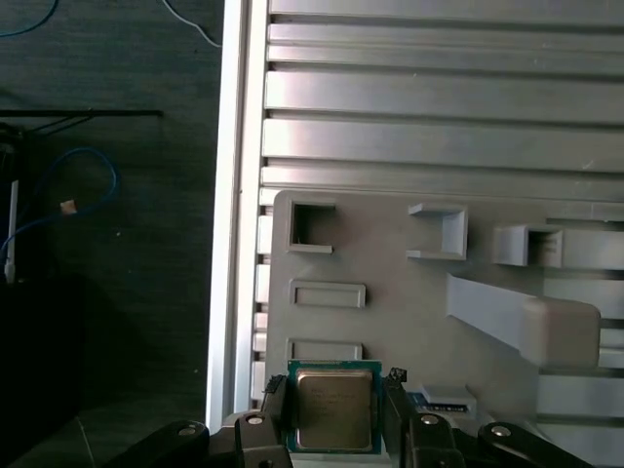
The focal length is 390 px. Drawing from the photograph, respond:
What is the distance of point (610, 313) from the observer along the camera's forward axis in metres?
0.311

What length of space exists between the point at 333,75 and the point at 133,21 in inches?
46.92

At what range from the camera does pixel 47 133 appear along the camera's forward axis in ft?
3.958

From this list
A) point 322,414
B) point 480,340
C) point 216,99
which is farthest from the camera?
point 216,99

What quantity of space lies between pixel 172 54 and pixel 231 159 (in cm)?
107.9

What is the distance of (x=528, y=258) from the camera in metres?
0.296

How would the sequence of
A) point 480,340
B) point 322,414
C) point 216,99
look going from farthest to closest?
point 216,99
point 480,340
point 322,414

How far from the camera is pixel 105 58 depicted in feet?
3.968

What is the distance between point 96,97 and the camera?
1210 millimetres

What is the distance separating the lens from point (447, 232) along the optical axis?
29.7 centimetres

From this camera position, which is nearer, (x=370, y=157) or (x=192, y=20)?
(x=370, y=157)

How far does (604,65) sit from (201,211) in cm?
104.0

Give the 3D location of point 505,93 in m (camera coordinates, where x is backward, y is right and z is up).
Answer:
(-0.314, 0.160, 0.120)

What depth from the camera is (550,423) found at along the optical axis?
31.2 centimetres

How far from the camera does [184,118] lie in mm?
1189

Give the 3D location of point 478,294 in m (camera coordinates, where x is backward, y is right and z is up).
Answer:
(-0.254, 0.111, -0.037)

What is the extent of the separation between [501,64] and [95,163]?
122.1cm

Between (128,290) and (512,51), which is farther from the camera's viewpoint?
(128,290)

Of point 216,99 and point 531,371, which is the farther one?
point 216,99

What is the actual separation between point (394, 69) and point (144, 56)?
3.768 feet

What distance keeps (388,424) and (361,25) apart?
305 millimetres

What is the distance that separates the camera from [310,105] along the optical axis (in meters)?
0.319

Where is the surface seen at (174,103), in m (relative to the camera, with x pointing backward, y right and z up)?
(-1.193, -0.424, 0.421)
